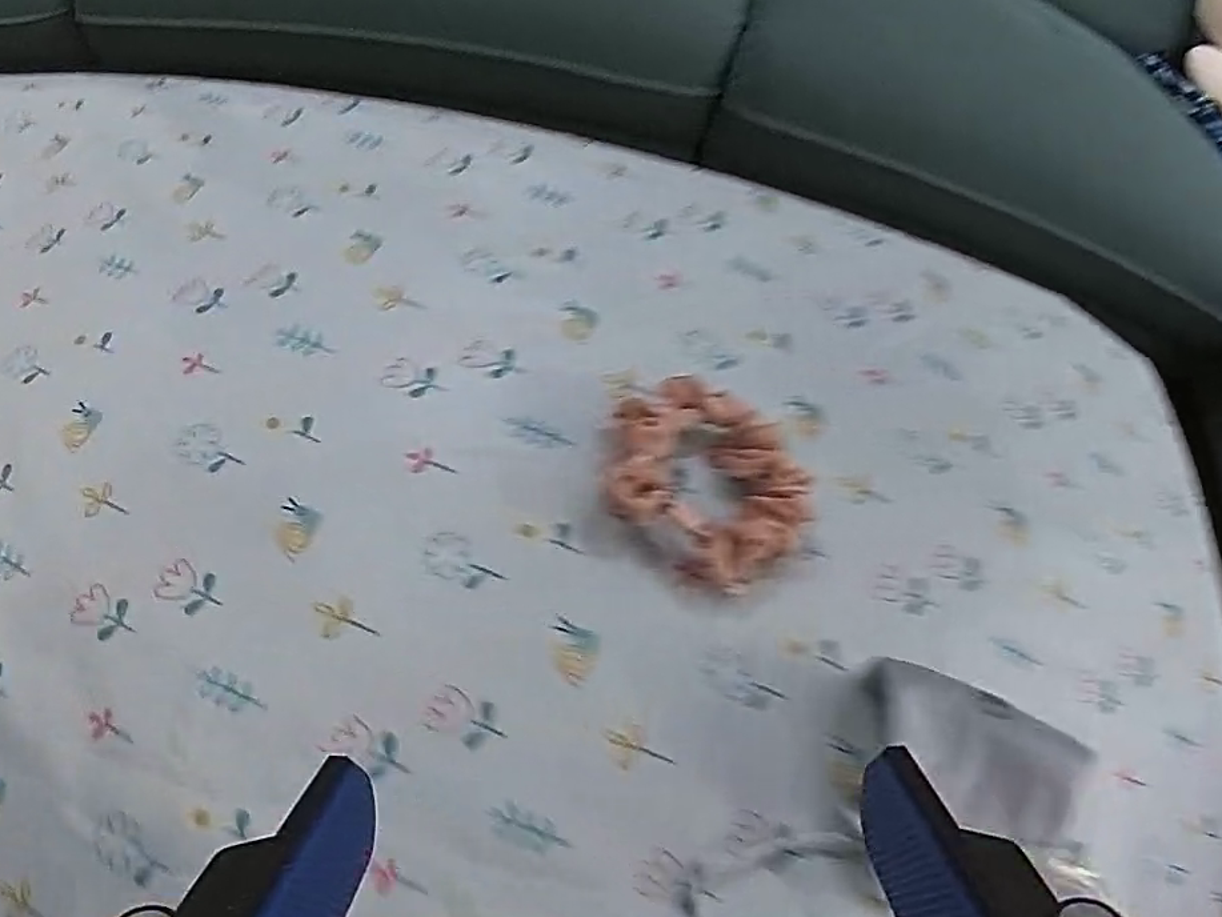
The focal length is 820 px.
Question: Suppose the image were accidentally flipped top-to-bottom. On which side of centre would the pale blue flower-printed cloth @ (153, 448) then be, left or right?
Answer: Left.

Question: If a hand at the photo's centre reaches for the pale blue flower-printed cloth @ (153, 448), does it go left or right?
Answer: Left.

